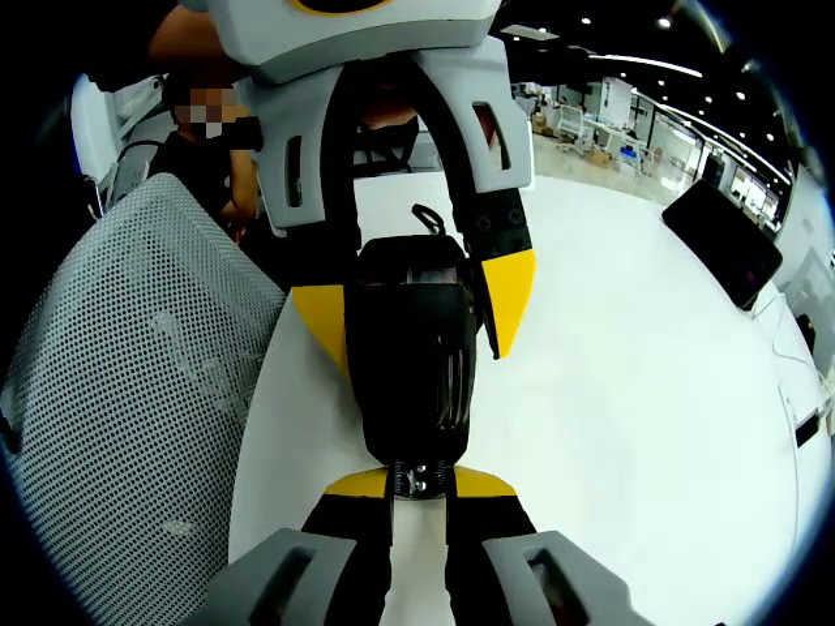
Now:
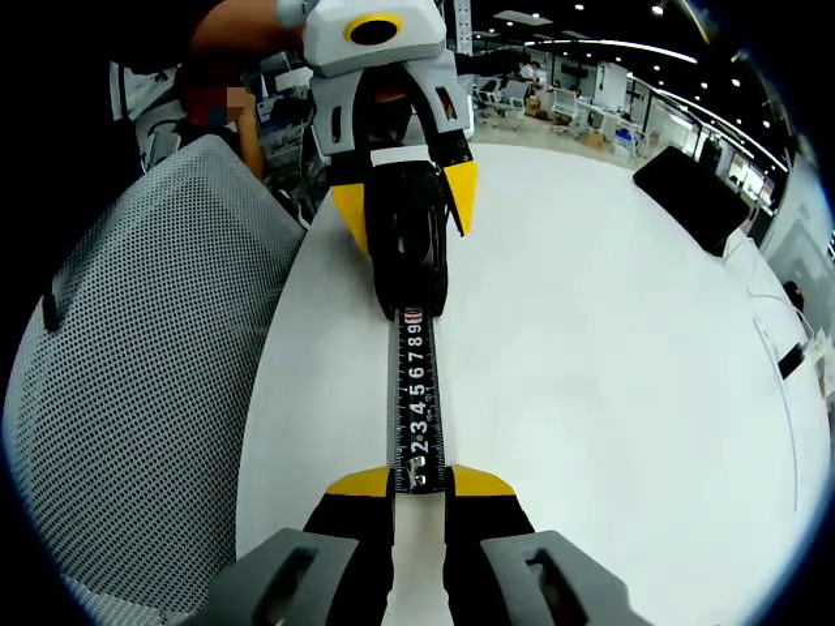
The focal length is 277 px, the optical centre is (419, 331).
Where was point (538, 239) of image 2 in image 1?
[578, 326]
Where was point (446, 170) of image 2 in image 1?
[486, 264]
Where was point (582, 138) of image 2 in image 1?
[587, 157]
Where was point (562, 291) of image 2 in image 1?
[606, 410]
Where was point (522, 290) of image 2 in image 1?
[560, 416]
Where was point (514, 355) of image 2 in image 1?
[544, 515]
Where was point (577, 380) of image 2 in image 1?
[608, 531]
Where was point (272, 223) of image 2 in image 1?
[242, 290]
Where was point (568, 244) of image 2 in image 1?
[611, 331]
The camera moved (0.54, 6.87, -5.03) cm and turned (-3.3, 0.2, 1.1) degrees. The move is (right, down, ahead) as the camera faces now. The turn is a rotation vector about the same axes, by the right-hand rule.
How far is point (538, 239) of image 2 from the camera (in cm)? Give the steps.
Same point in image 1: (578, 326)
Lens distortion: too large to triangulate
Depth by eye: about 22.8 cm
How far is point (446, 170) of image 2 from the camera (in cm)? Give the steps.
Same point in image 1: (486, 264)
Lens distortion: too large to triangulate
Depth by eye: about 14.8 cm
